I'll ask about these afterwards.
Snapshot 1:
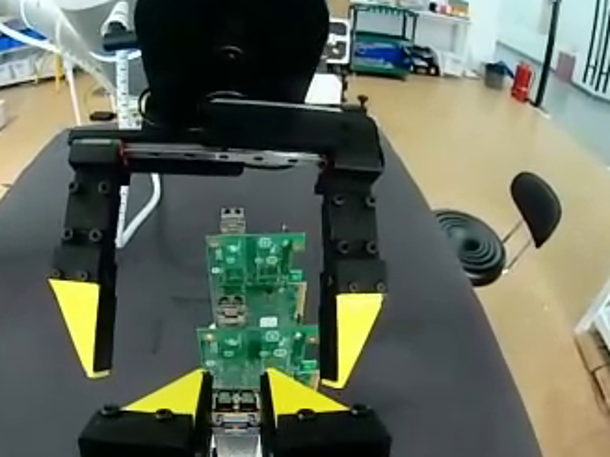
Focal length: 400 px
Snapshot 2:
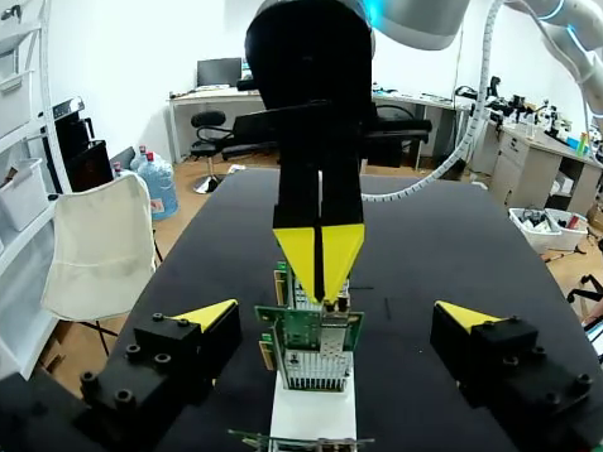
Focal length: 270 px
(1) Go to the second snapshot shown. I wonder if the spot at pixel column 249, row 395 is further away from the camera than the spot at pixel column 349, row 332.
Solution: Yes.
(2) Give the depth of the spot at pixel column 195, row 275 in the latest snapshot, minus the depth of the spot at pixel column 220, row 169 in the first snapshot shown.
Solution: 0.20 metres.
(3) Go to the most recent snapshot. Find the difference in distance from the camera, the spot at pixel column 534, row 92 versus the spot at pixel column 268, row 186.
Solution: 1.30 metres.
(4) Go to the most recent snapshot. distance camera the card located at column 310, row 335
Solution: 0.16 metres.
